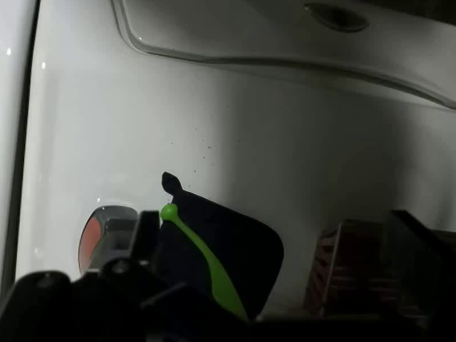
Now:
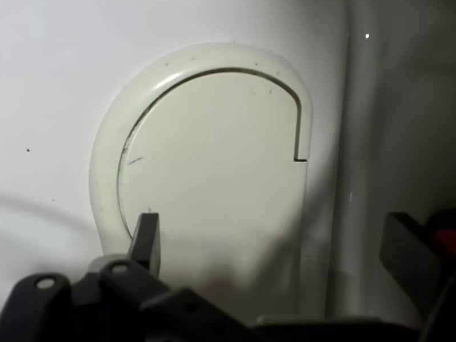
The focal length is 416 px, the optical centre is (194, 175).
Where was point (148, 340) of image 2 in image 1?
on the gripper
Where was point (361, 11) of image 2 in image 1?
[36, 50]
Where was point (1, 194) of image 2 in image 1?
out of view
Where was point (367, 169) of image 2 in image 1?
[39, 163]
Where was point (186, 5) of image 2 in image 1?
out of view
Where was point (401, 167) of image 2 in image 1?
[71, 166]
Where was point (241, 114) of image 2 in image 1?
out of view
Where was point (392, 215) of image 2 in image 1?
on the gripper
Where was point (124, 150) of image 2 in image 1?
out of view
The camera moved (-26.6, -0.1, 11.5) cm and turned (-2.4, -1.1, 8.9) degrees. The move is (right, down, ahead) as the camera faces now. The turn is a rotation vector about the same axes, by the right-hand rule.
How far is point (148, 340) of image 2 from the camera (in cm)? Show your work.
Same point in image 1: it moves with the camera, so can't triangulate
Depth: about 9.6 cm
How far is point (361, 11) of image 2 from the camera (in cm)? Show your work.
Same point in image 1: (36, 50)
Lens distortion: small
Corrected for the turn = (36, 50) rotated by (2.4, 1.1, -8.9) degrees = (24, 57)
Parallax in x = 24 - 361 = -337 px
Pixels from centre = 24 - 194 = -170 px
Depth = (focal length * move right - pixels from centre * move ahead) / parallax = (416 * (-26.6) - (-170) * 11.5) / (-337) = (-11065.6 - (-1955)) / (-337) = -9110.6 / (-337) = 27.0 cm
